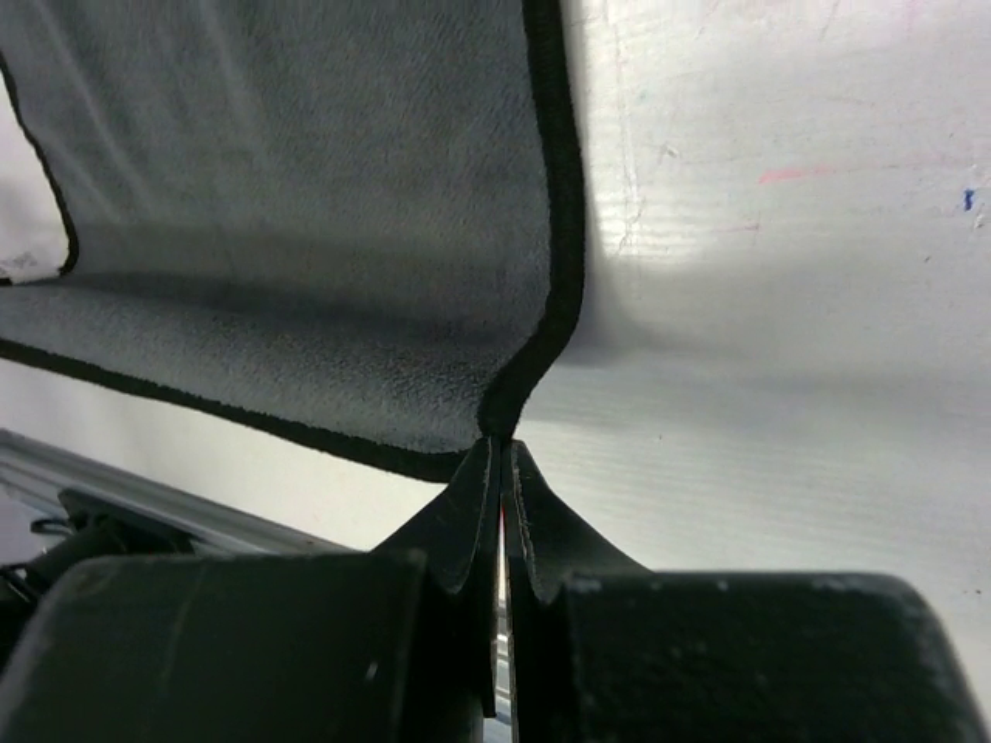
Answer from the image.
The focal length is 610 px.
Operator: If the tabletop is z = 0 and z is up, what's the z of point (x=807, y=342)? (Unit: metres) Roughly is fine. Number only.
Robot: 0.00
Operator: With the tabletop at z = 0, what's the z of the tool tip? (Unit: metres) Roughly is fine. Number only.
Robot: 0.05
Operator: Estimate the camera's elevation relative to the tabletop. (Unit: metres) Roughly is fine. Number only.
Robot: 0.15
